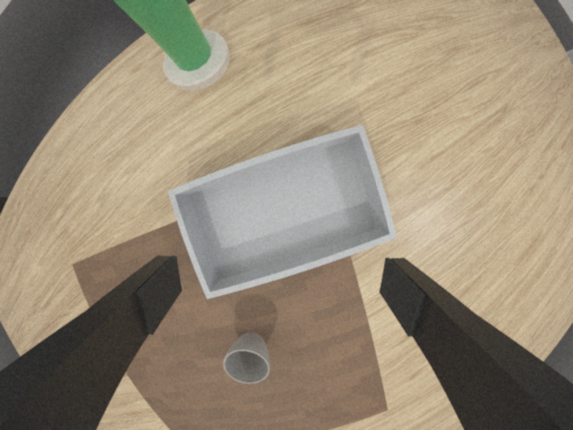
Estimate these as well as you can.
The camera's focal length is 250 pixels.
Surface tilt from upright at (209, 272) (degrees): 0
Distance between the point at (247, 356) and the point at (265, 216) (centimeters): 19.5
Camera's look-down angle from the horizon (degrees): 85
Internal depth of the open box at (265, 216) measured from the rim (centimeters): 4.3
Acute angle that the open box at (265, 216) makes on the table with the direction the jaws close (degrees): 19
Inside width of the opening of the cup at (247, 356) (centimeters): 5.2
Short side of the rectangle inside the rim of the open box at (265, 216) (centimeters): 11.0
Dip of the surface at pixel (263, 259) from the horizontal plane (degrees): 0
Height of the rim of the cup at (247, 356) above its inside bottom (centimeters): 5.2
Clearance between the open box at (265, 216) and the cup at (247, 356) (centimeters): 6.8
